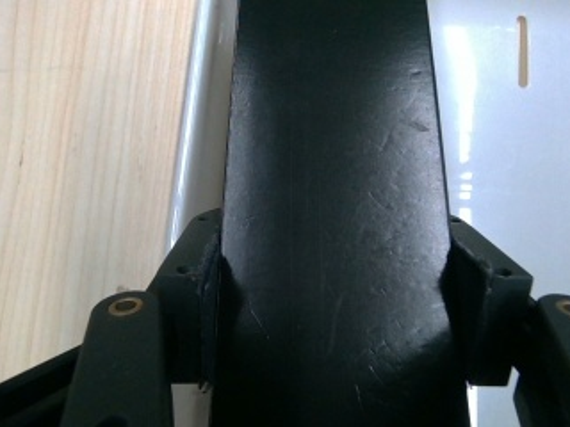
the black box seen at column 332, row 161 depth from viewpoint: 4 inches.
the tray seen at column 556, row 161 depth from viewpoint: 6 inches.
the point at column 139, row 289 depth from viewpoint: 7 inches.
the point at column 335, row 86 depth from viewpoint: 4 inches.
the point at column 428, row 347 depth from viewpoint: 3 inches.
